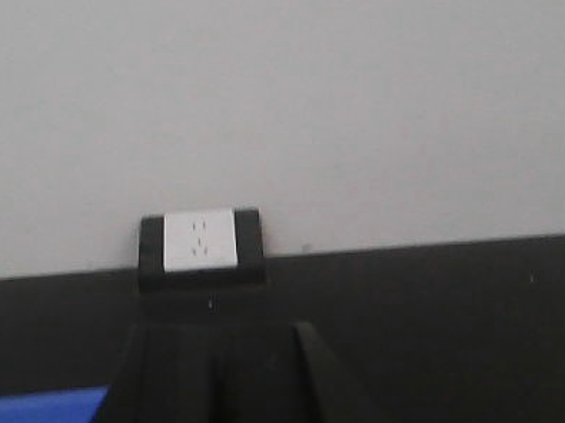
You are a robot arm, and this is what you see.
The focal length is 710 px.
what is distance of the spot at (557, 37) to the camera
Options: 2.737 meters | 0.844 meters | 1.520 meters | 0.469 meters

0.844 meters

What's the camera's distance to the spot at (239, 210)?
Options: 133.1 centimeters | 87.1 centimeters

87.1 centimeters

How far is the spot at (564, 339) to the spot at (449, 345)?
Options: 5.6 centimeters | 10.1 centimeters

10.1 centimeters

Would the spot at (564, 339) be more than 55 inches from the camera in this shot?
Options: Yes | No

No

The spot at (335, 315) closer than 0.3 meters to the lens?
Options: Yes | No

No

